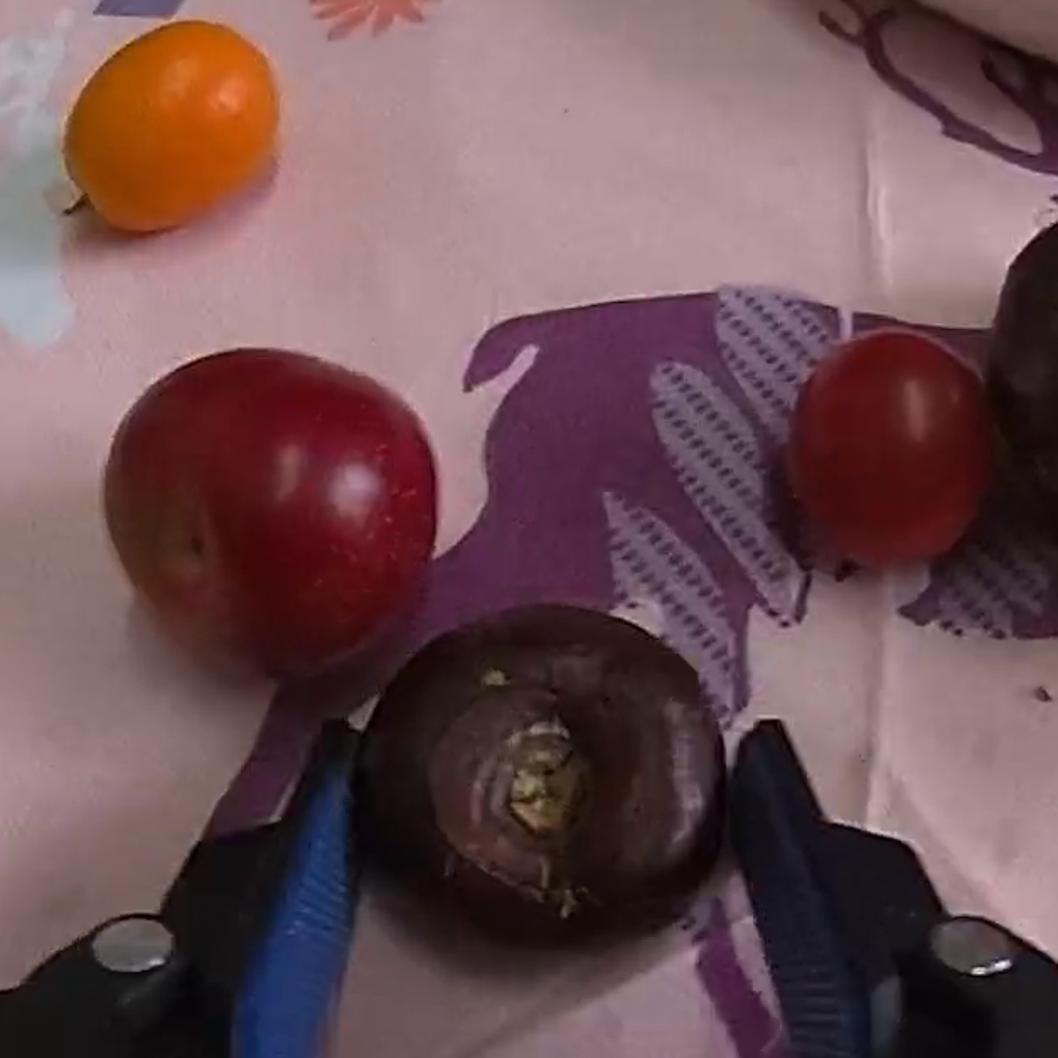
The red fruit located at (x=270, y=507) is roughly 4.0 cm across.
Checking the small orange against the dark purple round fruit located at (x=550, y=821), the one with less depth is the dark purple round fruit.
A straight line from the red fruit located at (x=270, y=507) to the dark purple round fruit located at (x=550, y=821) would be 4.5 cm long.
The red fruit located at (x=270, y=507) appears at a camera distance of 11.0 cm.
